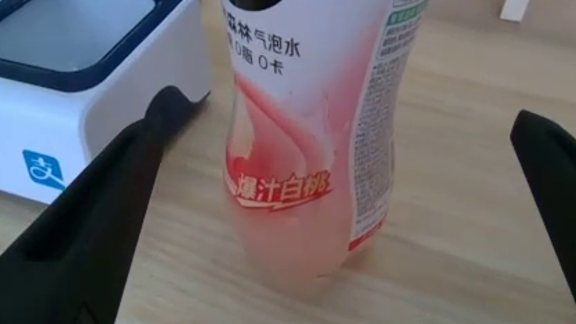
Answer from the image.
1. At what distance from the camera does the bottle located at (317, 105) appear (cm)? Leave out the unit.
12.3
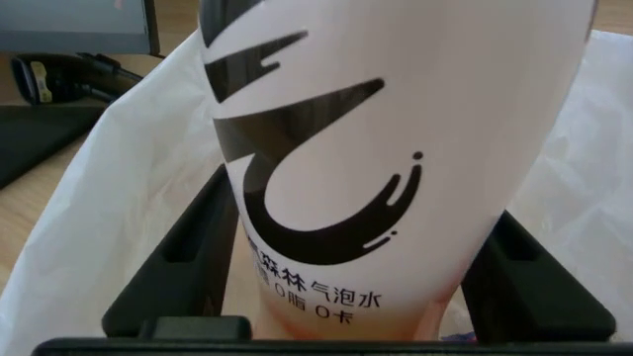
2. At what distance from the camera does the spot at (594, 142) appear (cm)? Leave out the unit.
13.6
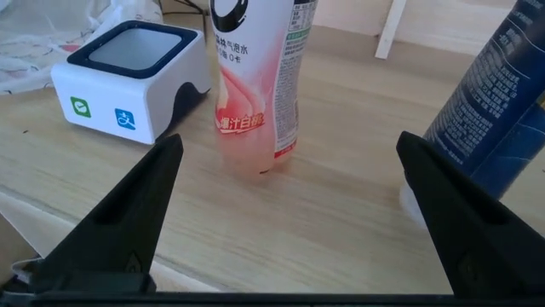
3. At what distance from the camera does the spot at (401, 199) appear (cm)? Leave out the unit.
22.9
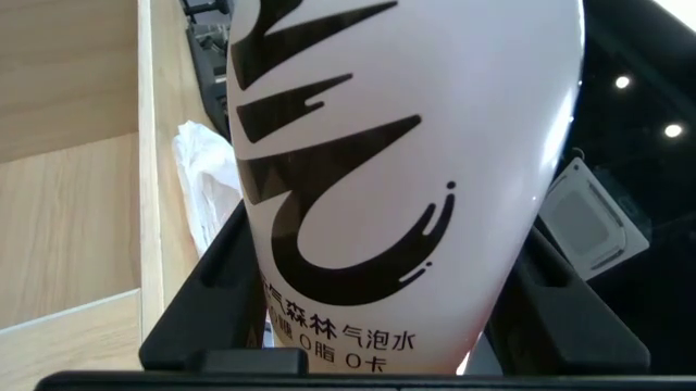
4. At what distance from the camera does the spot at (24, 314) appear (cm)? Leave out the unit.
78.5
